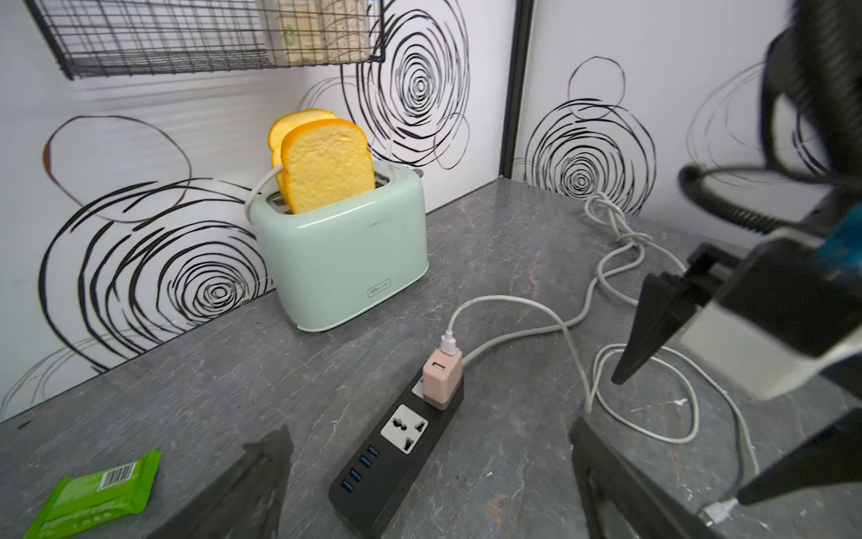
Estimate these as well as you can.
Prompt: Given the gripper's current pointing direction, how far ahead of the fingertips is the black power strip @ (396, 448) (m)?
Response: 0.113 meters

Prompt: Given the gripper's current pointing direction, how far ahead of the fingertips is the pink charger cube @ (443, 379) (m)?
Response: 0.139 meters

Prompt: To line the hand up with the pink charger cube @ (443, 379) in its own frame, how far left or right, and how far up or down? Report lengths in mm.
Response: 13 millimeters to the right, then 115 millimeters down

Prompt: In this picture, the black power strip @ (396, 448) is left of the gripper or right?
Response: left

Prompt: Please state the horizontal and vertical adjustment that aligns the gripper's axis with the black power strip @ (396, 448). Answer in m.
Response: 0.029 meters to the left, then 0.167 meters down

